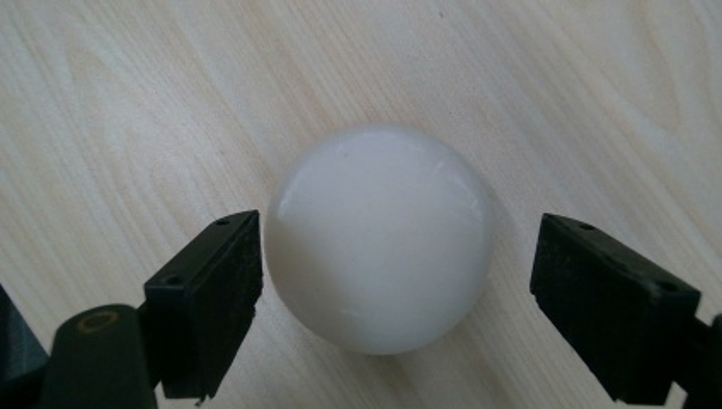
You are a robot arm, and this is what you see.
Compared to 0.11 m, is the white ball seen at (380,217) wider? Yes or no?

no

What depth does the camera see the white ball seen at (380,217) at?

roughly 9.8 cm

